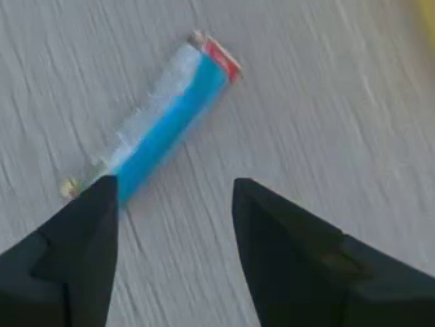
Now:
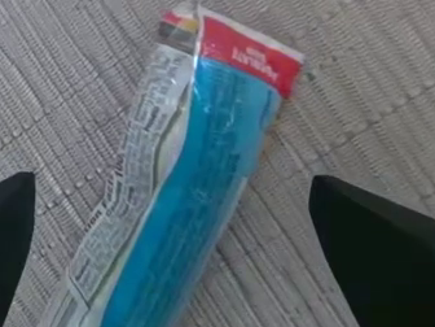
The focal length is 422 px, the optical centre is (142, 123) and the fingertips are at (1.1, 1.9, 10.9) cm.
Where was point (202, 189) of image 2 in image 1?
[190, 104]
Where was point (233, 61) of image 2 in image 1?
[215, 60]
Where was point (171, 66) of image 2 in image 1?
[191, 53]
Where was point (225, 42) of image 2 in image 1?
[214, 51]
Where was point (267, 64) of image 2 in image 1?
[227, 65]
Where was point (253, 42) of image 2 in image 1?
[224, 55]
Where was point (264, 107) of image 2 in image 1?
[222, 82]
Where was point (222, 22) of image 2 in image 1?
[214, 43]
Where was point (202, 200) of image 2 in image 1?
[189, 109]
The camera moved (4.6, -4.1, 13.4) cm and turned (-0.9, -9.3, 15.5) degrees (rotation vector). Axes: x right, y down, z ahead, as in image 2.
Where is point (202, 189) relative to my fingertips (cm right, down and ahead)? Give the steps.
In image 1: (190, 104)
Lens distortion: small
With the camera's turn undone = (190, 104) rotated by (0.9, 9.3, -15.5) degrees = (252, 75)
Parallax in y = 75 - 189 = -114 px
Pixels from centre = 75 - 123 = -48 px
Depth = (focal length * move down - pixels from centre * move ahead) / parallax = (422 * (-4.1) - (-48) * 13.4) / (-114) = (-1730.2 - (-643.2)) / (-114) = -1087 / (-114) = 9.5 cm
Right of the camera = (x - centre x) * depth / focal length = (202 - 142) * 9.5 / 422 = 1.4 cm
Down from the camera = (y - centre y) * depth / focal length = (189 - 123) * 9.5 / 422 = 1.5 cm
Offset = (right, down, depth) - fingertips = (1.4, 1.5, 9.5) - (1.1, 1.9, 10.9) = (0.3, -0.4, -1.4) cm
Between the fingers? yes
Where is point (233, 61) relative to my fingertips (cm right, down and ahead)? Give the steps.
In image 1: (215, 60)
Lens distortion: small, but the parallax is too slight for a reliable depth
Estimated depth ~ 9.4 cm
Right of the camera = (x - centre x) * depth / focal length = (233 - 142) * 9.4 / 422 = 2.0 cm
Down from the camera = (y - centre y) * depth / focal length = (61 - 123) * 9.4 / 422 = -1.4 cm
Offset = (right, down, depth) - fingertips = (2.0, -1.4, 9.4) - (1.1, 1.9, 10.9) = (0.9, -3.3, -1.5) cm
Between the fingers? no
